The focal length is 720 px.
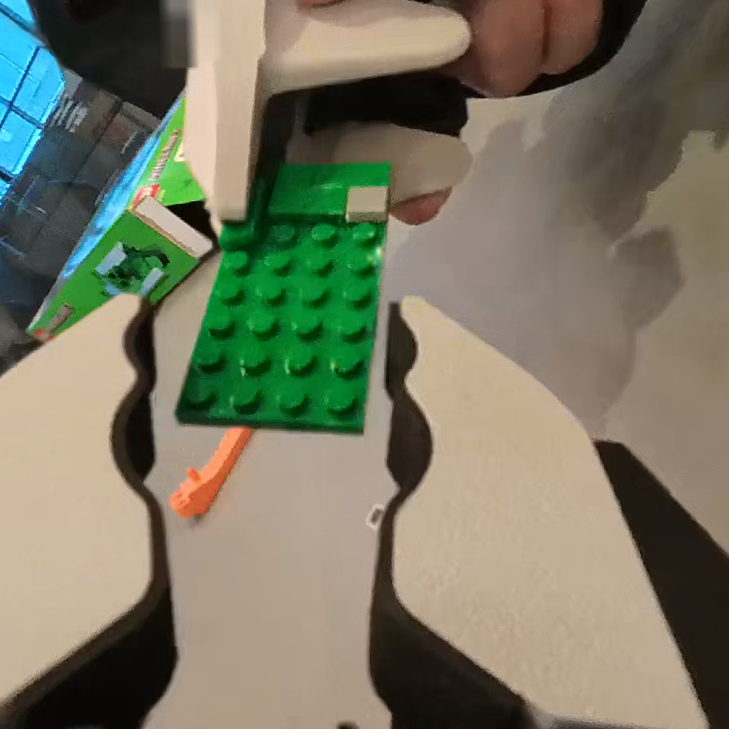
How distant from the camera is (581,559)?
8.1 cm

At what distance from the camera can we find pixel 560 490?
9.0 cm

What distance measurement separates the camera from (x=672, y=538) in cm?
8.5

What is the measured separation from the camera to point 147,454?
0.10 m

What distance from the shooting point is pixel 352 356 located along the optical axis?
12.5cm

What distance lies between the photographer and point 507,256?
248 millimetres

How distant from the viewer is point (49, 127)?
4439mm
